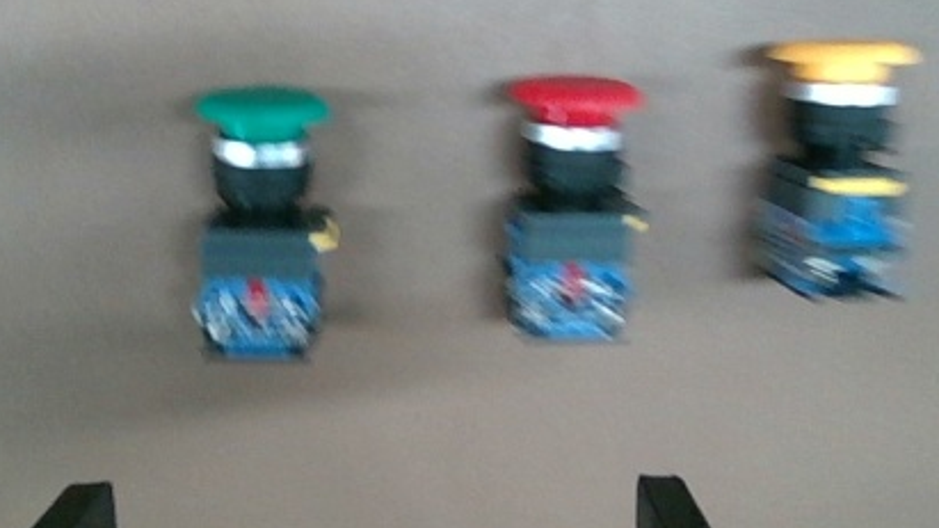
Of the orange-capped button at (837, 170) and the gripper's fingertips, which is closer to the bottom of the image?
the gripper's fingertips

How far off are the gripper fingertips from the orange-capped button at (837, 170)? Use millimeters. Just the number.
174

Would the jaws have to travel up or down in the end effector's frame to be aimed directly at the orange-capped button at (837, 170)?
up

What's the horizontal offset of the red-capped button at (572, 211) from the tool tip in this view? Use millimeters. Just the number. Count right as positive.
+52

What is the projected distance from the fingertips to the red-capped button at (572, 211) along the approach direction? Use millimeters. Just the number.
103

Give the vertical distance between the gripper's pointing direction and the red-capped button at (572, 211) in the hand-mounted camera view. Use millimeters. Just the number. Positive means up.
+37

